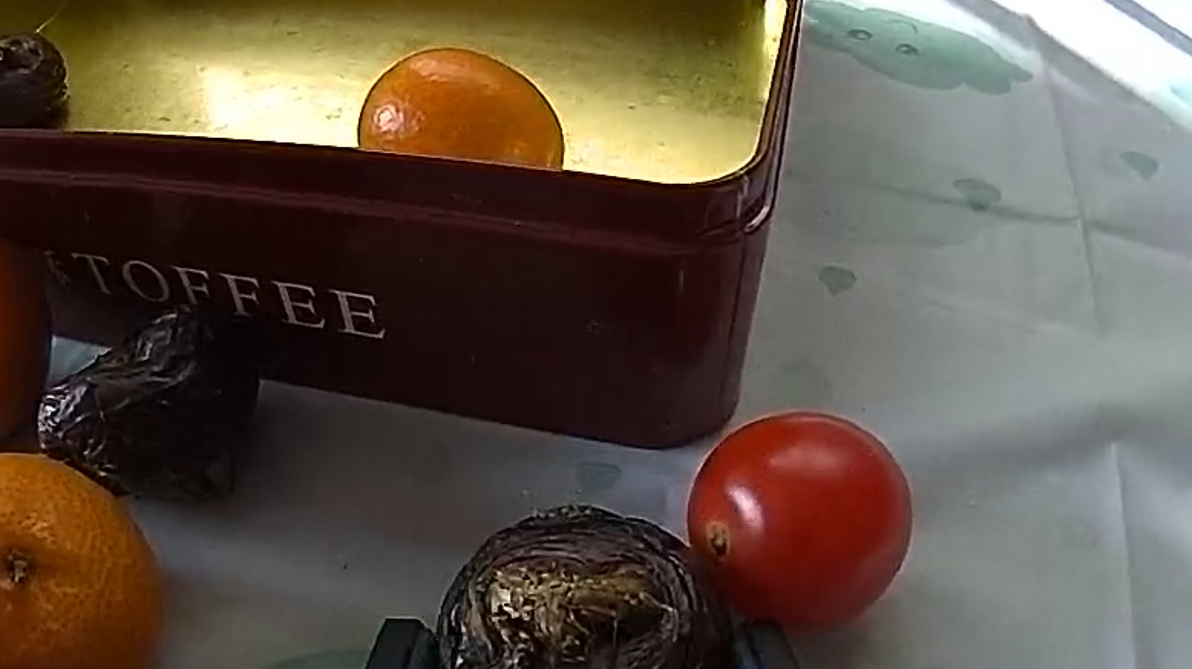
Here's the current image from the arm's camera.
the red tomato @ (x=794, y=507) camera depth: 12 centimetres
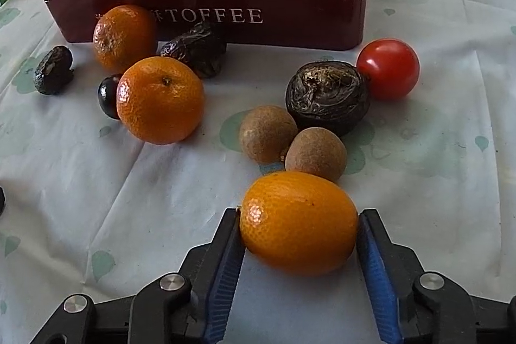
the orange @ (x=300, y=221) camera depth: 10 centimetres
